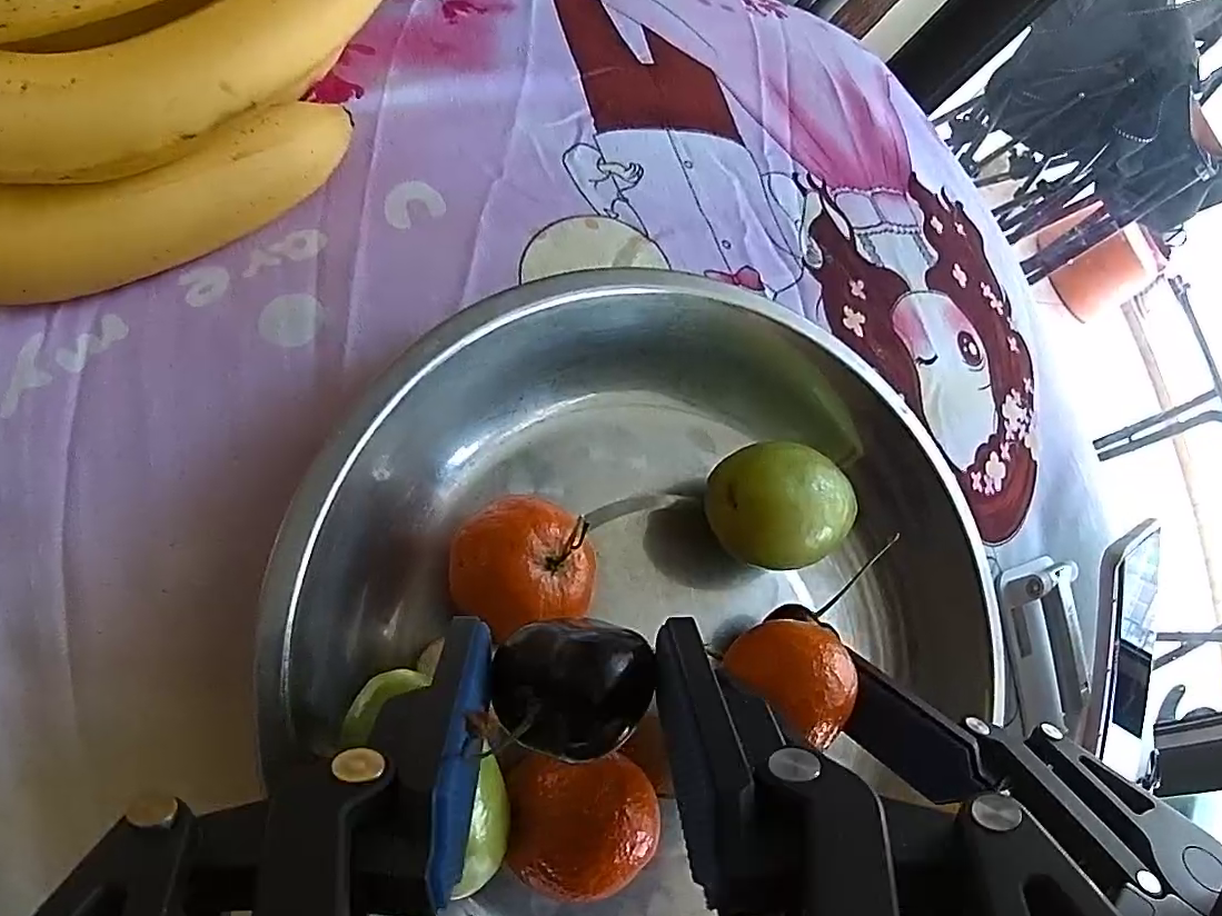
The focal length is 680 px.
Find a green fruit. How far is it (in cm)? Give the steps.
Pixel: (782, 505)
Edges: (781, 441), (781, 569)
Size in the image = 569 - 441 = 128 px
True size ≈ 3.7 cm
Distance from the camera = focal length × true size / size in the image = 680 × 3.7 / 128 = 19.7 cm
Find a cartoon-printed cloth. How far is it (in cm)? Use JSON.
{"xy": [41, 610], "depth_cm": 13.3}
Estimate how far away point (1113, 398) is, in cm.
126.1
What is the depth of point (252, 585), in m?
0.157
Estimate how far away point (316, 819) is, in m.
0.070
